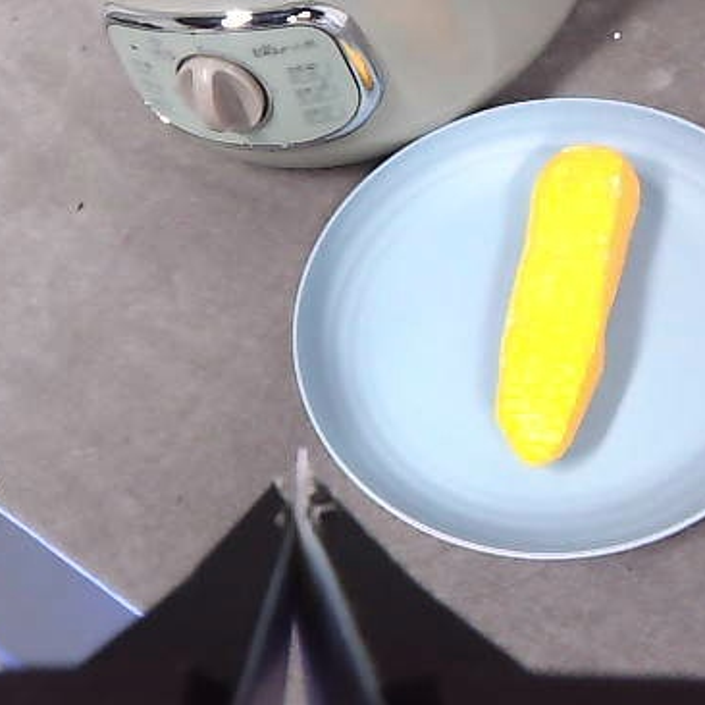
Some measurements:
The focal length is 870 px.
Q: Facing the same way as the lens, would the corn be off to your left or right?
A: right
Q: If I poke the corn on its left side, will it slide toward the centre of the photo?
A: no
